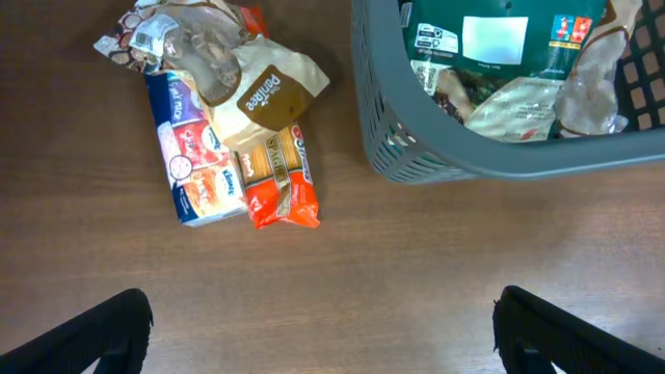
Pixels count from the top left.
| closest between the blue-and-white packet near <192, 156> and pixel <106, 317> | Pixel <106, 317> |
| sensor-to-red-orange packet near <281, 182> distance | 38.7 cm |
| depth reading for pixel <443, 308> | 41.8 cm |
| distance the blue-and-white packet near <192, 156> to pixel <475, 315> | 38.7 cm |
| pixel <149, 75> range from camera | 38.2 cm |
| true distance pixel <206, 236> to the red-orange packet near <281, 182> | 11.8 cm |
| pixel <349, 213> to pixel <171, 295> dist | 23.4 cm |
